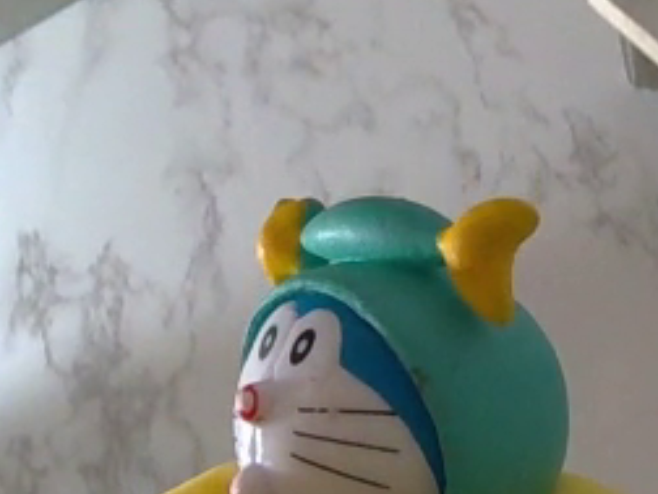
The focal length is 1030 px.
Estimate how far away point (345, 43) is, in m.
0.551
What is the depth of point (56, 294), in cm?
50.1
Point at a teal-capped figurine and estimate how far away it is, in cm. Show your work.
Pixel: (403, 401)
Edge pixels: (236, 479), (557, 479)
Apparent size = 557 − 236 = 321 px
True size ≈ 2.6 cm
Distance = focal length × true size / apparent size = 1030 × 2.6 / 321 = 8.3 cm
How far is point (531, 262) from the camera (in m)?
0.434
